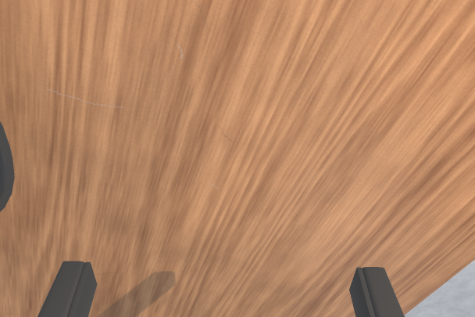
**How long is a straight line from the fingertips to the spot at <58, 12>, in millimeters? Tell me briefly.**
Looks like 105 millimetres.

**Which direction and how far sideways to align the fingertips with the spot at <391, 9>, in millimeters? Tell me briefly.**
55 millimetres right, roughly.

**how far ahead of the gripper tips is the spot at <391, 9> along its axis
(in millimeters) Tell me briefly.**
Approx. 61 millimetres.

